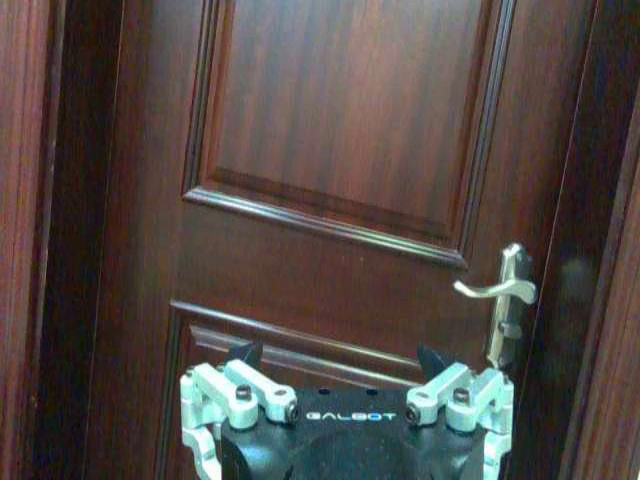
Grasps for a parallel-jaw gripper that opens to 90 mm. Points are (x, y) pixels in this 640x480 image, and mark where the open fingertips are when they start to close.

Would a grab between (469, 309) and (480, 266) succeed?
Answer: Yes

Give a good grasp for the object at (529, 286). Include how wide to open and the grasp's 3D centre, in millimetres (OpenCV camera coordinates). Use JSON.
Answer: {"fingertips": [[483, 299], [485, 271]], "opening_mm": 32, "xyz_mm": [237, 46, 482]}

